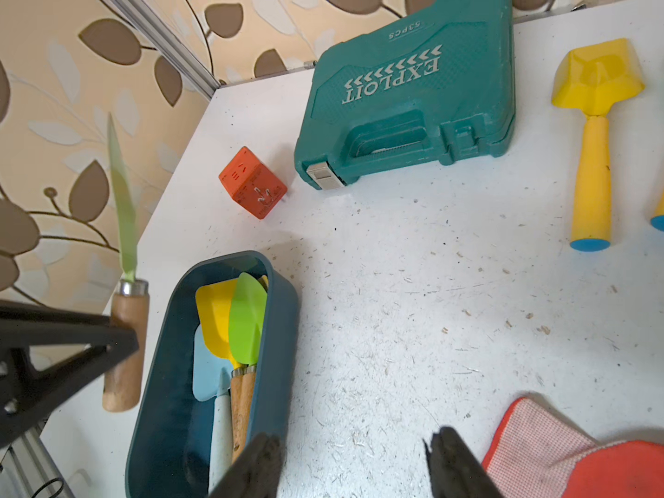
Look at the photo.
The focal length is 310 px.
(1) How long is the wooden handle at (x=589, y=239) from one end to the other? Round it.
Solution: From one end to the other, the wooden handle at (x=589, y=239) is roughly 11 cm.
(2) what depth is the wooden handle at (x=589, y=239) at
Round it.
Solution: The range from the camera to the wooden handle at (x=589, y=239) is 23 cm.
